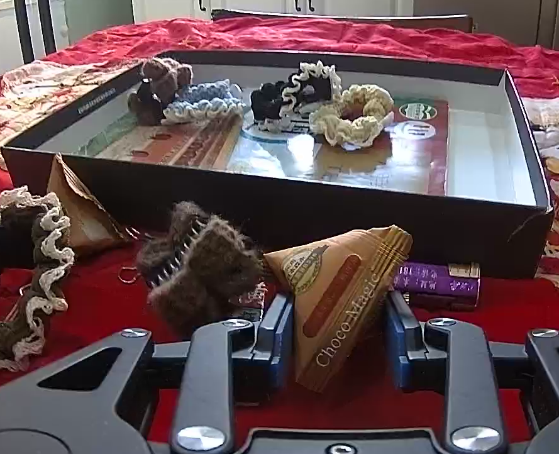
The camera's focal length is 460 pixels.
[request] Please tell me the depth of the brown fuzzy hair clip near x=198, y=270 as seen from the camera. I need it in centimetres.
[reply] Approx. 14.2cm
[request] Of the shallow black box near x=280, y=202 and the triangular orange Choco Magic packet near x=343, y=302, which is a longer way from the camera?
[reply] The shallow black box
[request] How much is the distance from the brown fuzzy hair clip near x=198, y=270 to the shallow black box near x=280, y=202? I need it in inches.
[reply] Approx. 3.0in
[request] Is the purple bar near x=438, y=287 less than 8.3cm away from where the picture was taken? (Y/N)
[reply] N
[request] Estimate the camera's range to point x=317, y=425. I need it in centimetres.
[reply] Approx. 15.0cm
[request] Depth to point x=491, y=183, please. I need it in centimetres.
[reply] Approx. 25.8cm
